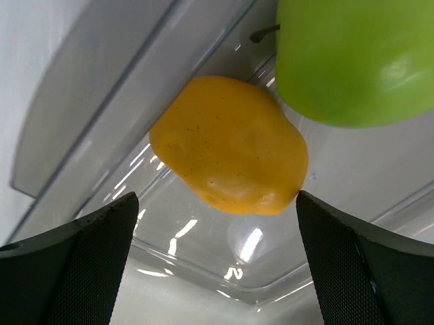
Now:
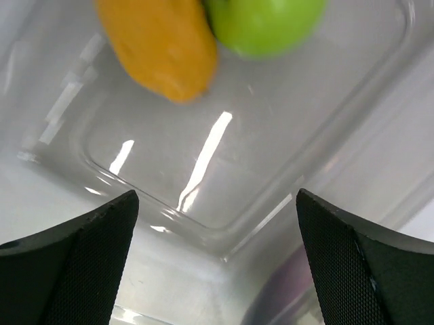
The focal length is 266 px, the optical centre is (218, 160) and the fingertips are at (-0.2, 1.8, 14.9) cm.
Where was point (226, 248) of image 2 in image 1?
[260, 299]
